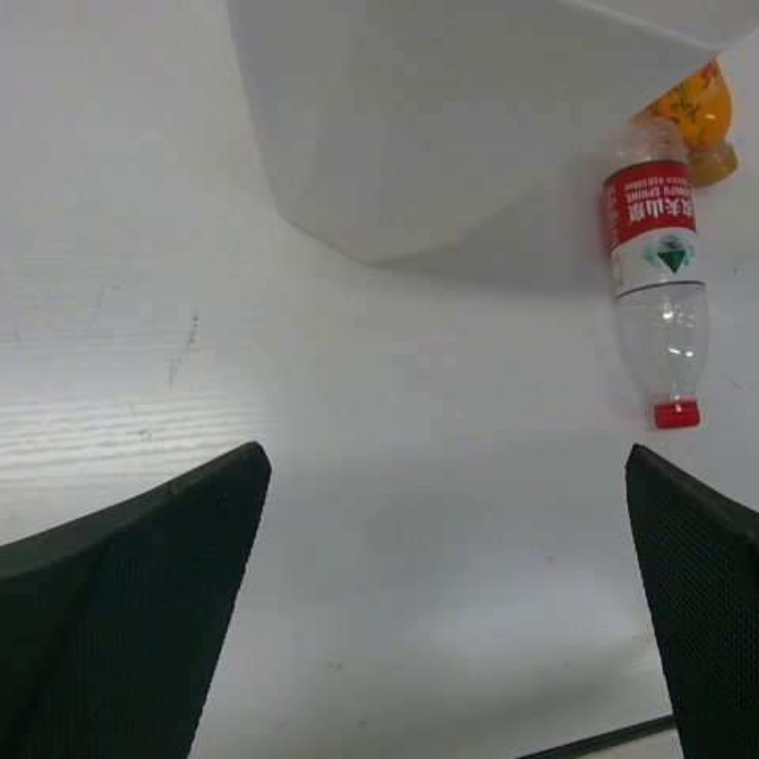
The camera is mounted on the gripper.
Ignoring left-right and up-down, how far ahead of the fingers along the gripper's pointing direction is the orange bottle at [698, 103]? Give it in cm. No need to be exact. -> 38
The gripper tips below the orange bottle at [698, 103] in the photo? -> yes
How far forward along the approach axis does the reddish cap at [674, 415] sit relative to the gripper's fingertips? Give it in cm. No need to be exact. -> 18
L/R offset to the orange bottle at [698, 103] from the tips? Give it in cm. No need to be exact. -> 18 to the right
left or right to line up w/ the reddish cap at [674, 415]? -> right
